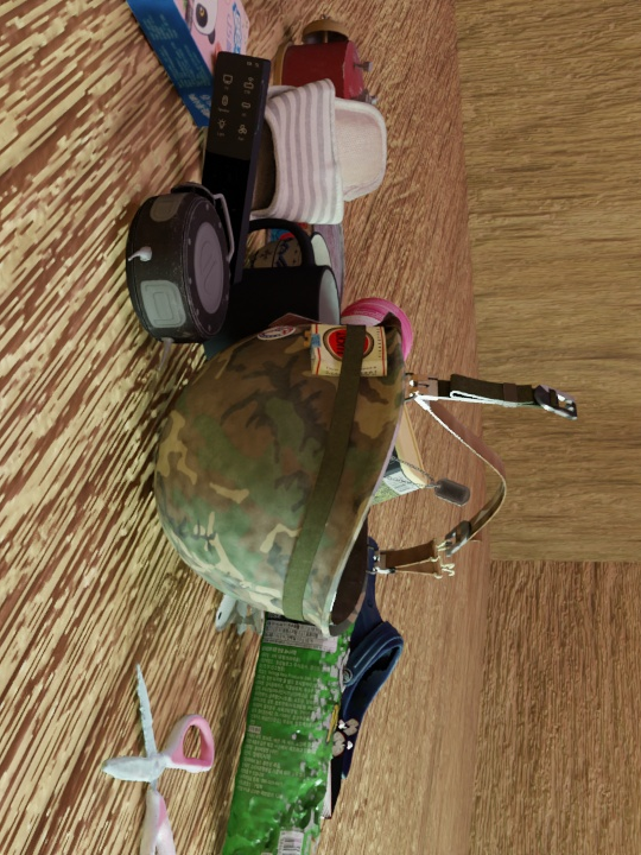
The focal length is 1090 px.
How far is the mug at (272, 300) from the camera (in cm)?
80.1
